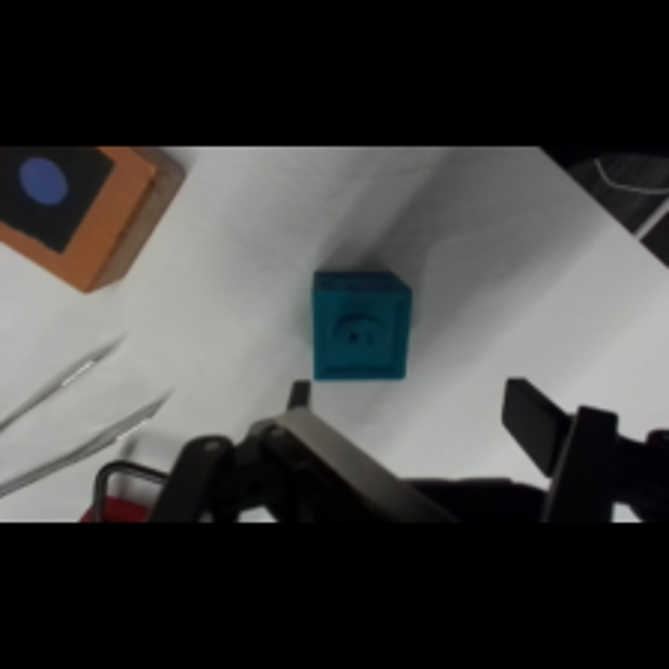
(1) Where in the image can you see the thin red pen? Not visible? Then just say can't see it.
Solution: can't see it
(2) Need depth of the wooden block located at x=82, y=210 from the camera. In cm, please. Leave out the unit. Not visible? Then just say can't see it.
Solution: 19.2
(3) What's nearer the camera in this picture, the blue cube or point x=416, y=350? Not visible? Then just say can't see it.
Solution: blue cube
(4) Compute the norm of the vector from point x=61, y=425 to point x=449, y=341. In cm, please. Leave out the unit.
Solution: 30.2
